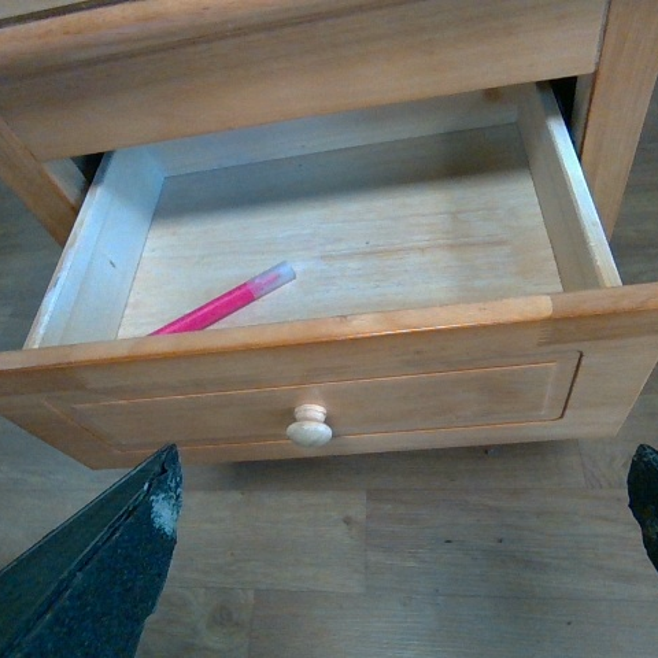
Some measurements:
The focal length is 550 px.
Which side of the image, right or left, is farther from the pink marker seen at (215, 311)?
Right
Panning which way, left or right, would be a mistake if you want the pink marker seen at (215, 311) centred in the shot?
Right
